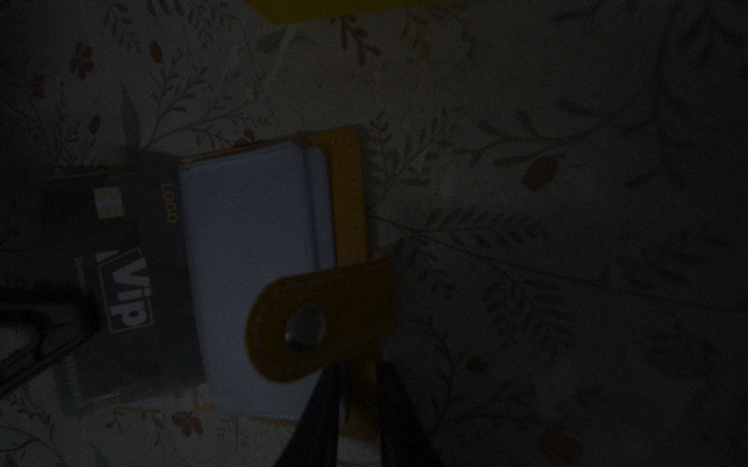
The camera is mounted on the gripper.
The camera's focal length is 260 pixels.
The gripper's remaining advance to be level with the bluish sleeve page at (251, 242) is 2.2 centimeters.
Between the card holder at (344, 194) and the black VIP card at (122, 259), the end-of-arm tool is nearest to the card holder.
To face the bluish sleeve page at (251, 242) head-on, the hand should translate 3.9 centimeters left and 4.0 centimeters up.
